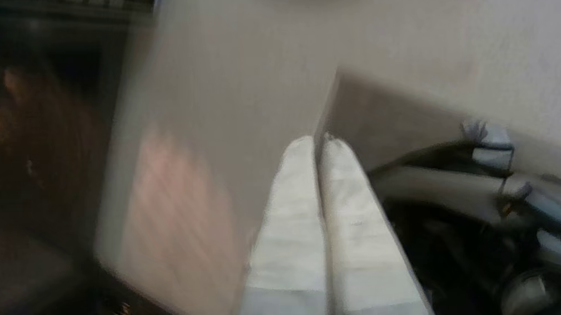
the spot at pixel (109,11) distance from viewpoint: 13.6 inches
estimated depth of the spot at pixel (294,133): 14.6 inches
closer to camera (the spot at pixel (451,234) vs the spot at pixel (134,123)): the spot at pixel (134,123)
foreground pick, the spot at pixel (380,153) vs the spot at pixel (522,27): the spot at pixel (522,27)
depth at the spot at pixel (373,97): 13.3 inches
the spot at pixel (380,153) ↔ the spot at pixel (373,97) distance: 2.1 inches
